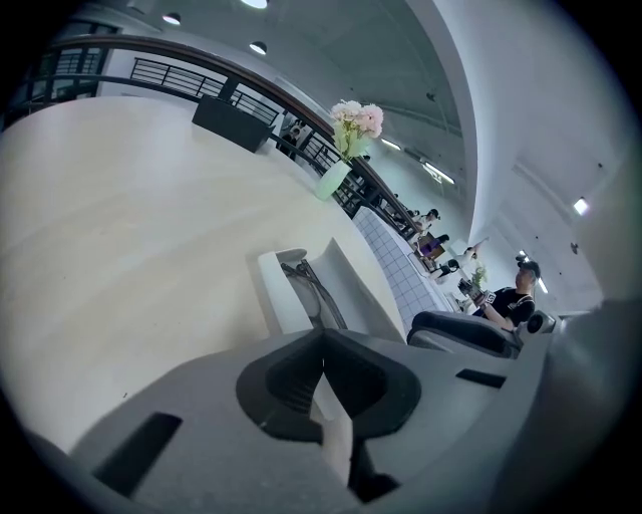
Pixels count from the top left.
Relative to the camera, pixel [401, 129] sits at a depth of 3.6 metres.
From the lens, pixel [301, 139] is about 4.4 metres away.
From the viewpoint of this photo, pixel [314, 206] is 0.4 metres away.
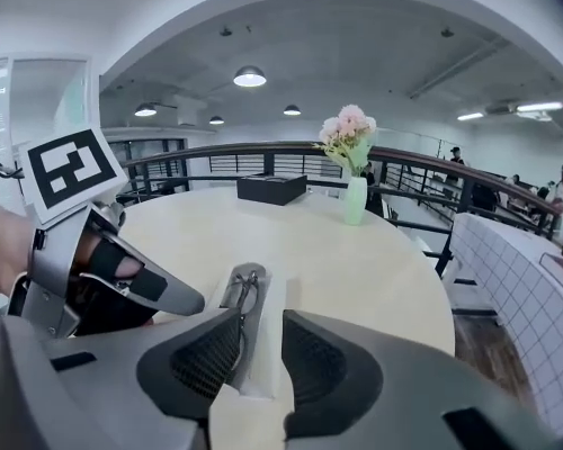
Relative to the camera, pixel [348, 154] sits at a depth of 0.4 metres.
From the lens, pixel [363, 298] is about 0.2 metres away.
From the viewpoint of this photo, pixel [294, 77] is 3.7 metres away.
